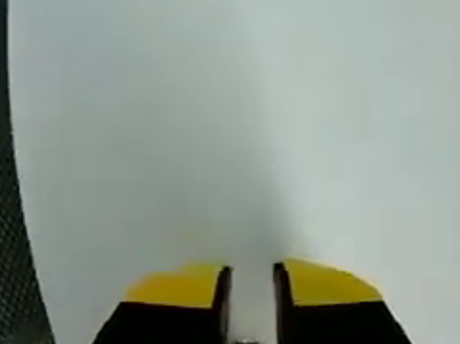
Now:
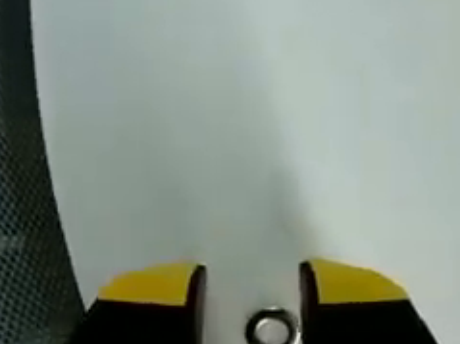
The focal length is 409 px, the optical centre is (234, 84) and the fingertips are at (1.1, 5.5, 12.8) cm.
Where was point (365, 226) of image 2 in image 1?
[354, 241]
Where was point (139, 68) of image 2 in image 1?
[119, 74]
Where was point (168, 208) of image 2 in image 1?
[144, 218]
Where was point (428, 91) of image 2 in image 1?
[422, 116]
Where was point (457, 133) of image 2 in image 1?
[449, 161]
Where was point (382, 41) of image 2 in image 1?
[376, 62]
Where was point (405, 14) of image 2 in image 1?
[401, 35]
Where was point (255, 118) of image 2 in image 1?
[241, 130]
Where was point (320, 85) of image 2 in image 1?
[311, 102]
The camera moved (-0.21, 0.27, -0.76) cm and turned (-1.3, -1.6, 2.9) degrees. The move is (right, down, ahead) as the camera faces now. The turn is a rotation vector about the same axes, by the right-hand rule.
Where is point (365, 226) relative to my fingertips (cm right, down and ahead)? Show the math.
In image 1: (354, 241)
Lens distortion: too large to triangulate
Depth ≈ 13.2 cm
Right of the camera ≈ 4.6 cm
Down from the camera ≈ 5.0 cm
Offset = (right, down, depth) - fingertips = (4.6, 5.0, 13.2) - (1.1, 5.5, 12.8) = (3.5, -0.5, 0.4) cm
Between the fingers? maybe
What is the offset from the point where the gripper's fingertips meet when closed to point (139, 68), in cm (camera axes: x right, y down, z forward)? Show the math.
In image 1: (119, 74)
Lens distortion: small
Without the rotation = (119, 74) rotated by (1.3, 1.6, -2.9) degrees = (131, 70)
Shift in x = 131 - 139 = -8 px, too small to triangulate
Depth ≈ 15.7 cm
Right of the camera = (x - centre x) * depth / focal length = (139 - 234) * 15.7 / 409 = -3.6 cm
Down from the camera = (y - centre y) * depth / focal length = (68 - 84) * 15.7 / 409 = -0.6 cm
Offset = (right, down, depth) - fingertips = (-3.6, -0.6, 15.7) - (1.1, 5.5, 12.8) = (-4.7, -6.1, 2.9) cm
Between the fingers? no
